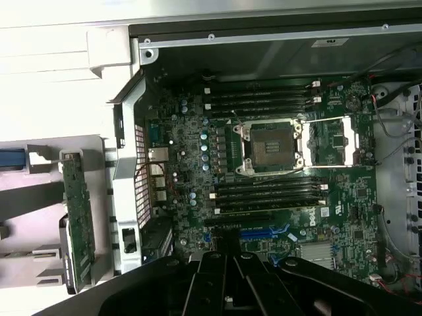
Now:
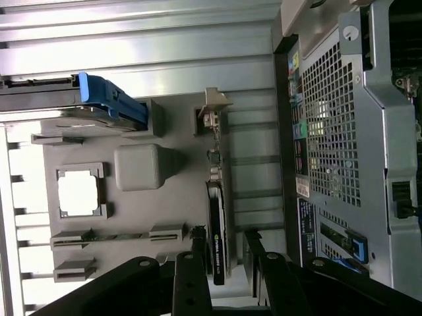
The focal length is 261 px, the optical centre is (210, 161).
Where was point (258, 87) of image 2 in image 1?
hidden
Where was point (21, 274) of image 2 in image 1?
out of view
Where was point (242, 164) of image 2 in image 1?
hidden
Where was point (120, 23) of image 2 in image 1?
[15, 77]
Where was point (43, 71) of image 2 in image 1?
out of view
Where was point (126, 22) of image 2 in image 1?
[20, 76]
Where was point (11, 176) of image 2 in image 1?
out of view
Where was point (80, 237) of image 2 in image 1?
out of view
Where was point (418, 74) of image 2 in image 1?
[251, 123]
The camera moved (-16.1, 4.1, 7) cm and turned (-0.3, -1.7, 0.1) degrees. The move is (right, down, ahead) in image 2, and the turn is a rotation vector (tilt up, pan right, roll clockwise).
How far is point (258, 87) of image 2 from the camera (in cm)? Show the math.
In image 1: hidden, so can't triangulate
Depth by eye ~ 30.1 cm
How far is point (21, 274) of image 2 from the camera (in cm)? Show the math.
In image 1: out of view, so can't triangulate
Depth by eye ~ 32.2 cm
